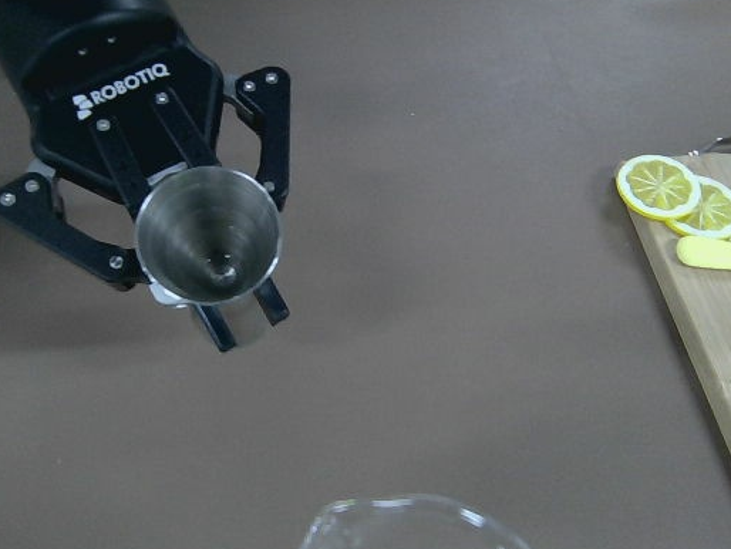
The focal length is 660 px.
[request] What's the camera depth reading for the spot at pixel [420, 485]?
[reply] 39.0 centimeters
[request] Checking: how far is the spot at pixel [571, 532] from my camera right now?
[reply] 38.3 centimeters
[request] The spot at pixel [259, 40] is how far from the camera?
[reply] 56.4 centimeters
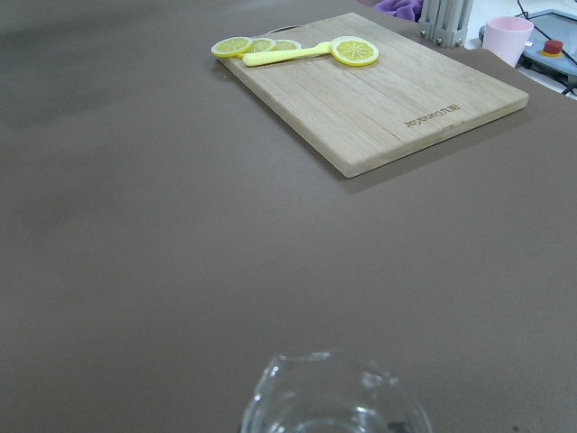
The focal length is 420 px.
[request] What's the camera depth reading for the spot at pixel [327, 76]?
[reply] 50.0 centimeters
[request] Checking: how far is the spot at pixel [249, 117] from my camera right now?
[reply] 47.1 centimeters
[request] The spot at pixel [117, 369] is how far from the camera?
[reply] 25.6 centimeters
